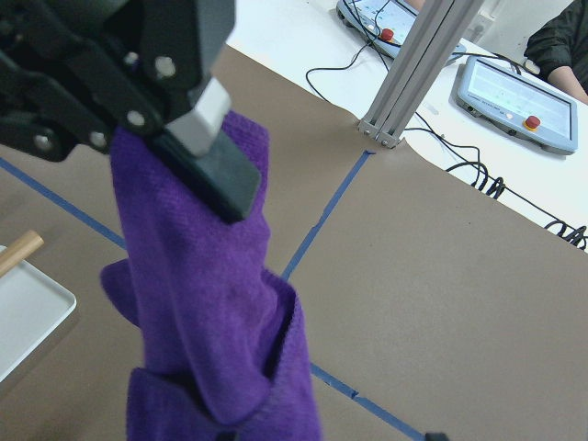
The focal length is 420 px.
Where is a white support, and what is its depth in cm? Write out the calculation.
Position in the image: (442, 22)
Edges: (399, 52), (437, 75)
Span in pixels = √((437 - 399)² + (75 - 52)²) = 44 px
Physical span ≈ 5.9 cm
Depth = focal length × physical span / span in pixels = 420 × 5.9 / 44 = 56.3 cm
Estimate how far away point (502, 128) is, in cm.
96.8
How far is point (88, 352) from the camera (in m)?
0.404
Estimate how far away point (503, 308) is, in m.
0.559
